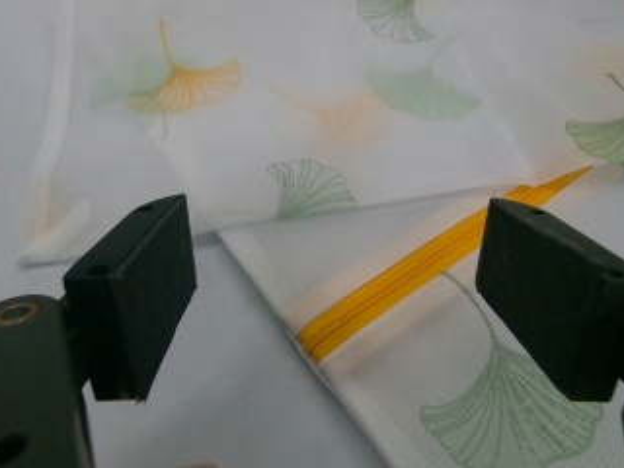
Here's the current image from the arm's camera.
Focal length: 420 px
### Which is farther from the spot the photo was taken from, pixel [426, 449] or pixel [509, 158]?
pixel [509, 158]

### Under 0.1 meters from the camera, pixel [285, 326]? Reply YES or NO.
NO

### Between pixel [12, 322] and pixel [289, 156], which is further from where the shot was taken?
pixel [289, 156]

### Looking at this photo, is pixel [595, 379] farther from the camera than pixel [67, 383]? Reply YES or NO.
YES

